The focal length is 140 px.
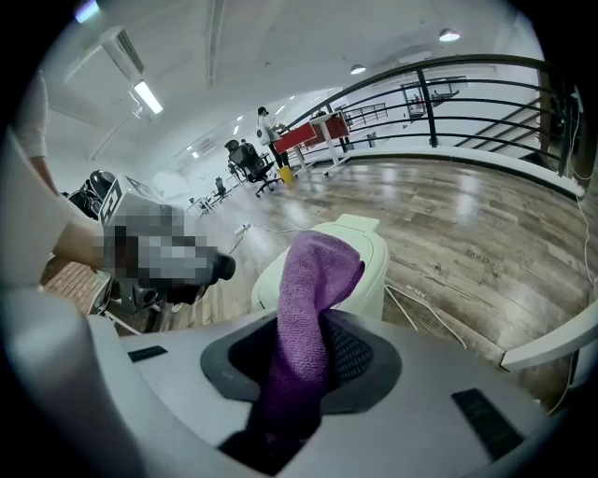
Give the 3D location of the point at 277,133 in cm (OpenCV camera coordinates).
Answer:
(-52.9, -228.3, 256.2)

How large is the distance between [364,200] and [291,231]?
0.673 meters

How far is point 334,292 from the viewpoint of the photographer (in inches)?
4.25

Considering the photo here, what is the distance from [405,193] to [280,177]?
2.385 metres

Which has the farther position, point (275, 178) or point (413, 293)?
point (275, 178)

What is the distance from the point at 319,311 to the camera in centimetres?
9.8

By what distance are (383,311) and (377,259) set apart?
408mm

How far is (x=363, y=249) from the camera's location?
24.1cm

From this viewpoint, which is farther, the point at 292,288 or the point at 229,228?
the point at 229,228

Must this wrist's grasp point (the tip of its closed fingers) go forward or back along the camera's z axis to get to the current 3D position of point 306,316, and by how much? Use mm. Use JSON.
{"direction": "back", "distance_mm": 21}

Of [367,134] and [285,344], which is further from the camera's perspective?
[367,134]

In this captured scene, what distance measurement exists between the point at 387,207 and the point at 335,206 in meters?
0.433

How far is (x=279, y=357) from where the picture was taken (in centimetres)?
7.9

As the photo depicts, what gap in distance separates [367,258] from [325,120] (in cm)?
230.8

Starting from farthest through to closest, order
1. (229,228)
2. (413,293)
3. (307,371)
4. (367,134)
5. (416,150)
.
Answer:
(229,228), (367,134), (416,150), (413,293), (307,371)

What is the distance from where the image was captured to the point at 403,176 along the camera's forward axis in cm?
106.9

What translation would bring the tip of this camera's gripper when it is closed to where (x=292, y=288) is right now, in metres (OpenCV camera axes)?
(0.001, -0.019, -0.009)

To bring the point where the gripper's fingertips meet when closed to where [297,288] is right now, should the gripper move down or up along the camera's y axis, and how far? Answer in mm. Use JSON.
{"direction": "up", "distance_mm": 19}

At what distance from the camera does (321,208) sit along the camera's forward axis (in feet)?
4.169

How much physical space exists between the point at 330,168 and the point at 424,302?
199.0cm

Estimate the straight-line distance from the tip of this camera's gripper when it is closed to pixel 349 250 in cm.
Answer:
6.8

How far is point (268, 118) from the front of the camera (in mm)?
2389

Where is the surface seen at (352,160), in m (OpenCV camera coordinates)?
(0.803, -1.281, 1.984)

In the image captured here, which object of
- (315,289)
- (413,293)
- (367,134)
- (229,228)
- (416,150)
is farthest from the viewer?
(229,228)

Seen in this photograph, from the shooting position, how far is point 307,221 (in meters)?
1.217

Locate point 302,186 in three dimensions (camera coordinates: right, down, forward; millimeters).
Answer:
(6, -816, 2021)

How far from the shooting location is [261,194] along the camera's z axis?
9.417 ft
